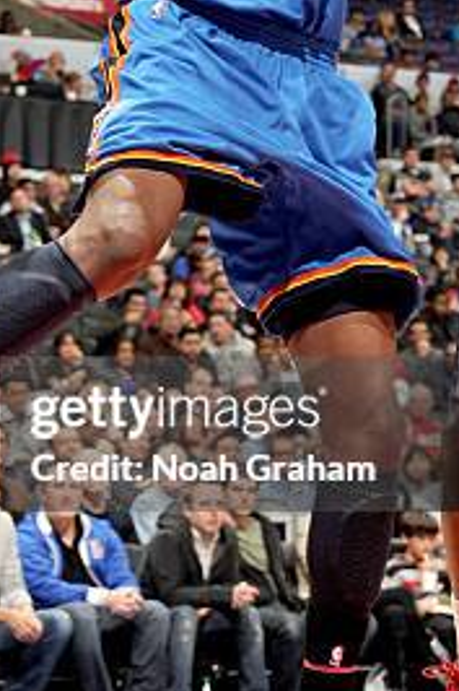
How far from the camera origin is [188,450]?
39.0 feet

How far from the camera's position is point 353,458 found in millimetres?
4289

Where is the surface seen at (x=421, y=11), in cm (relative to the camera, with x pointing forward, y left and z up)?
(2798, -244, 423)

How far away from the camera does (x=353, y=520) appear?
4.41 meters

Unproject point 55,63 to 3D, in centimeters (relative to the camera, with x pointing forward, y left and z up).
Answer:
(2043, 162, 262)

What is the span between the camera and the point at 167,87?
171 inches

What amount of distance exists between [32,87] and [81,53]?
293 centimetres

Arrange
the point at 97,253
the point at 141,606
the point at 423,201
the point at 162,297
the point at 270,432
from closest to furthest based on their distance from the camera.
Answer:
the point at 97,253, the point at 141,606, the point at 270,432, the point at 162,297, the point at 423,201

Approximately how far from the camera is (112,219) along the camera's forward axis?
4.19m

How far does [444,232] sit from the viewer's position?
1924 cm

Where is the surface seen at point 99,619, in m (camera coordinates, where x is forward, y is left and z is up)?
(10.29, 0.60, -1.26)

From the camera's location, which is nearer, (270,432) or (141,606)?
(141,606)

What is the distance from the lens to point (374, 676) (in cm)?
1144

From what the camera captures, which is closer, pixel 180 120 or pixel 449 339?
pixel 180 120

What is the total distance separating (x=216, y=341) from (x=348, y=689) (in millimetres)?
10229

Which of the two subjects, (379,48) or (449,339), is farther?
(379,48)

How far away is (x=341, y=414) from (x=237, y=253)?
1.31ft

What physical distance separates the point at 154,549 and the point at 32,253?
658 centimetres

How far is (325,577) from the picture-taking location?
4.42 meters

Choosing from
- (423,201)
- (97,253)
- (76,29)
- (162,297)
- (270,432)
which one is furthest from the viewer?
(76,29)

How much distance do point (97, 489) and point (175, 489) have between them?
1.68 ft

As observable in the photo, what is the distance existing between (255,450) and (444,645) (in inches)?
60.4

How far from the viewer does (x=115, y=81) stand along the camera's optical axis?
4.45 metres
